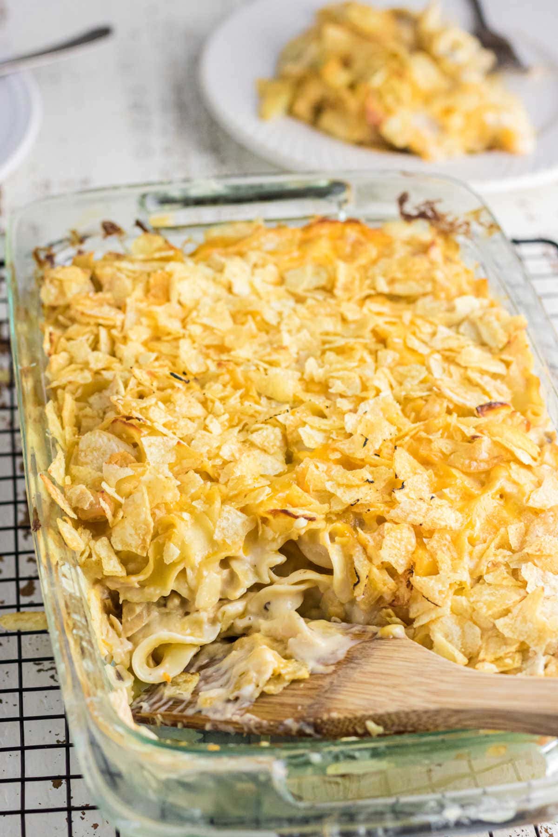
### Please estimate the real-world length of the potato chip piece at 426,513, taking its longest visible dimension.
around 1.2 in

